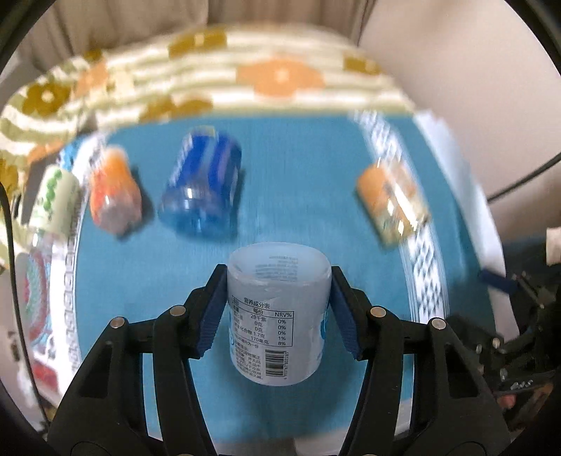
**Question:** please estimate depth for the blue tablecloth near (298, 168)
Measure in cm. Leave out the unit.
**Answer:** 25.8

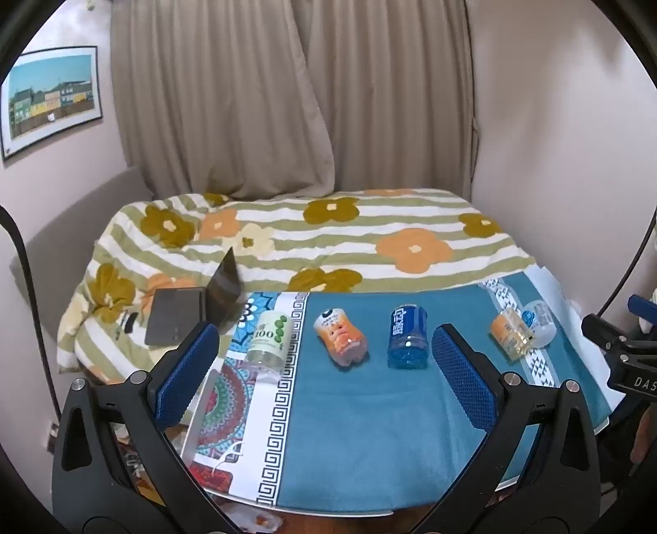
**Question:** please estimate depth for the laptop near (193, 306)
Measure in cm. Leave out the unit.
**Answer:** 75.9

